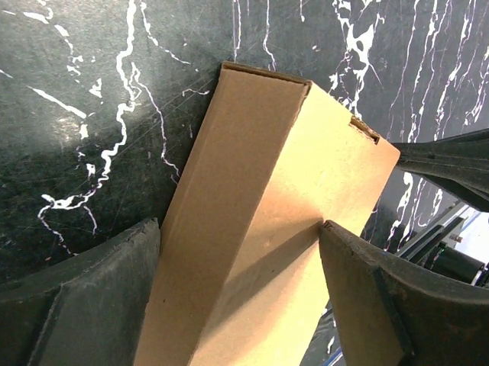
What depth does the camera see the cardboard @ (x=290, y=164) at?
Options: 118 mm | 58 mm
118 mm
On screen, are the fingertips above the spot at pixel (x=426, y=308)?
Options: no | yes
yes
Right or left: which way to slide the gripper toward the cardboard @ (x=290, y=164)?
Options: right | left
right
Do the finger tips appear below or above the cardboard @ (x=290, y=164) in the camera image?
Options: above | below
below
